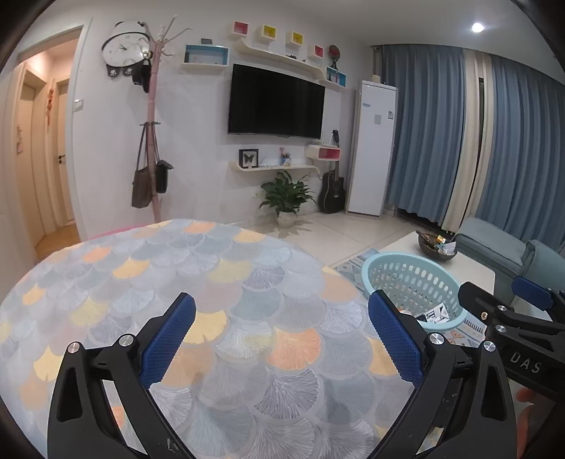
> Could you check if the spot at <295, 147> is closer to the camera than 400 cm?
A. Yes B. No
A
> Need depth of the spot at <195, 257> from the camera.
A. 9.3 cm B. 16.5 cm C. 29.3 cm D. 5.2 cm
C
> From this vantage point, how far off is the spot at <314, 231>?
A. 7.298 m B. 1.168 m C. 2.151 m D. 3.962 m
C
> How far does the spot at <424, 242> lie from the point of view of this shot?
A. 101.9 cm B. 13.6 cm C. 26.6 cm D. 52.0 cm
A
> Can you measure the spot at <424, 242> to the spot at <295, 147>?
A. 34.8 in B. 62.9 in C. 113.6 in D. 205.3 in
B
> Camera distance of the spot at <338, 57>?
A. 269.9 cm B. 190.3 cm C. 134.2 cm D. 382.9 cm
B
